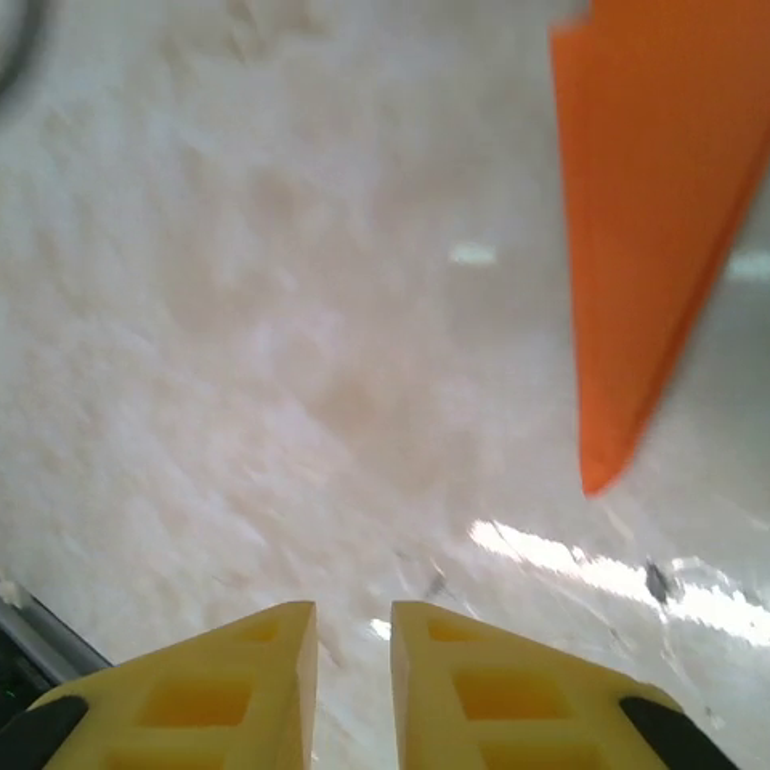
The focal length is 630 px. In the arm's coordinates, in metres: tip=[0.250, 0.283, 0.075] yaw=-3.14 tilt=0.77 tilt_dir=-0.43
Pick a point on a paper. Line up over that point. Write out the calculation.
Paper: at (656, 209)
Spot straight below the gripper: (549, 512)
Offset right in the image ≈ 0.019 m
Offset up in the image ≈ 0.064 m
Image right, in the arm's axes = (cos(yaw), sin(yaw)) = (cos(-3.14), sin(-3.14)) = (-1.000, -0.002)
Image up, in the arm's axes = (-sin(yaw), cos(yaw)) = (0.002, -1.000)
Move = offset right × image right + offset up × image up = 0.019 × (-1.000, -0.002) + 0.064 × (0.002, -1.000) = (-0.019, -0.064) m
Target = tip + move = (0.250, 0.283) + (-0.019, -0.064) = (0.231, 0.219) m
Distance to move = √((-0.019)² + (-0.064)²) = 0.067 m
Already lined up (within 0.02 m)? 0.067 ≥ 0.02, so no
